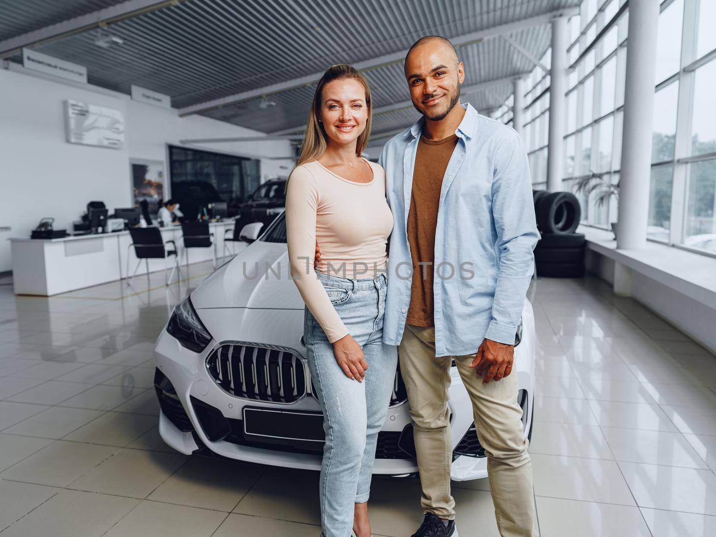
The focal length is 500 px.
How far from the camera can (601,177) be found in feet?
22.4

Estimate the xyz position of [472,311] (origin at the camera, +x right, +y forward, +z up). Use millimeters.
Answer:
(301, 1303, -112)

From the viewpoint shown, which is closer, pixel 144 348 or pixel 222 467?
pixel 222 467

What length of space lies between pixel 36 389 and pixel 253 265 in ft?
5.78

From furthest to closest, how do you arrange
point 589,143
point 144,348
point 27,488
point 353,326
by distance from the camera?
point 589,143 → point 144,348 → point 27,488 → point 353,326

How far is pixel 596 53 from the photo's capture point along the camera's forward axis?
8425mm

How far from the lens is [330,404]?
1.21 meters

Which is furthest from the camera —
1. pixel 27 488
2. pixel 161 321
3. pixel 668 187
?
pixel 668 187

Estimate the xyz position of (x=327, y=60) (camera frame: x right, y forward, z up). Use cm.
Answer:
(-63, 1034, 434)

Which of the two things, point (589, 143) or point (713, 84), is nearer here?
point (713, 84)

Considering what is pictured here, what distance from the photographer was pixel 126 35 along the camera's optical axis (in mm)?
7925

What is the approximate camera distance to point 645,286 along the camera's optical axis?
15.7ft

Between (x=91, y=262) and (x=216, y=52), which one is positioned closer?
(x=91, y=262)

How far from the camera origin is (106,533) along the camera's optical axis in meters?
1.57

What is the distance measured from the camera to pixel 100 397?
2.71 m

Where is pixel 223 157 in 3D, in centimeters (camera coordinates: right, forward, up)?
(-418, 1537, 343)

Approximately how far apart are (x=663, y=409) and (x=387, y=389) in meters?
1.86

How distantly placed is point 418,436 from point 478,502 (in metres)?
0.49

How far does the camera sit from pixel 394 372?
1367 mm

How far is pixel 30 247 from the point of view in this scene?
5881 millimetres

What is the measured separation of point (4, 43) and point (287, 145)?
1351 centimetres

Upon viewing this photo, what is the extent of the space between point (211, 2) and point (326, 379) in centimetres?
730

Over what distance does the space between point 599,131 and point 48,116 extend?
9569 millimetres
